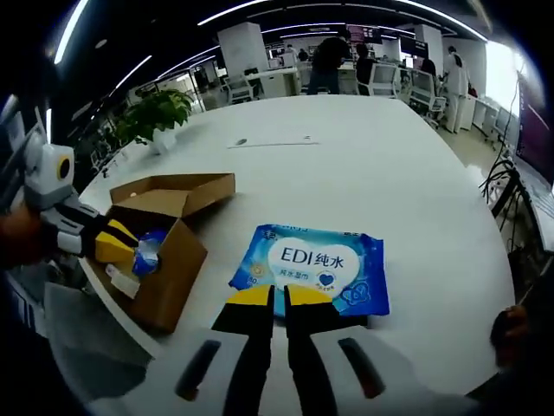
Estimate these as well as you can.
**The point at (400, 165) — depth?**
34.6 cm

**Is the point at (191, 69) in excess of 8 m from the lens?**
No

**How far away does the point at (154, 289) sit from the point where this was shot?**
17.4 cm

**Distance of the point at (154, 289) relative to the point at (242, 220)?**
19.4 cm

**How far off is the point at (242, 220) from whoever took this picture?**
32.4 cm

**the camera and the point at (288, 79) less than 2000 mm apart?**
No

